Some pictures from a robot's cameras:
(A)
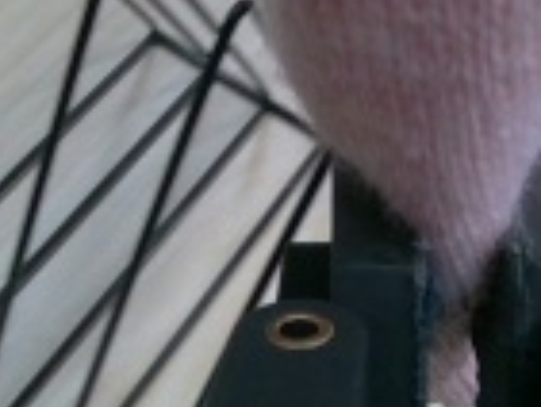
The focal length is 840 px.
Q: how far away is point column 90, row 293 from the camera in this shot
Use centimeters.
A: Around 33.7 cm
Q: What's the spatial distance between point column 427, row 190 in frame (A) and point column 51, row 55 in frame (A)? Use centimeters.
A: Around 32.9 cm
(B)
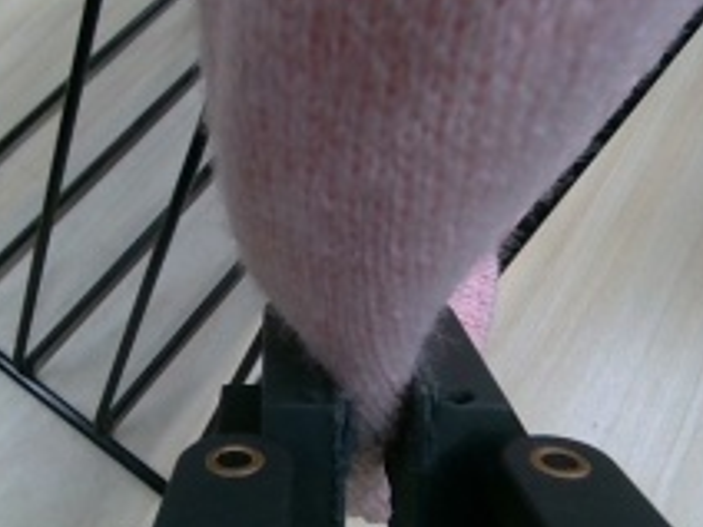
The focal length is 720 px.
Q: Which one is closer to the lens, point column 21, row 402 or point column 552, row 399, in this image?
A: Point column 21, row 402
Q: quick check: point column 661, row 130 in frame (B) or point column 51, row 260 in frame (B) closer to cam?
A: Point column 51, row 260 in frame (B)
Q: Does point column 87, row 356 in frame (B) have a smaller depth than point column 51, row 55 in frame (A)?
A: Yes
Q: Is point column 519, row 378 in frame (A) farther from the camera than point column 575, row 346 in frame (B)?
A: No
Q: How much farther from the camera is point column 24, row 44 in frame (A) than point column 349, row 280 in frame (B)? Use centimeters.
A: 31.1 cm
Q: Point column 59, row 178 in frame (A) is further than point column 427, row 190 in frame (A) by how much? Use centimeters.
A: Around 27.5 cm
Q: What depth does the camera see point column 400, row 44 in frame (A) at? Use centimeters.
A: Around 7.1 cm
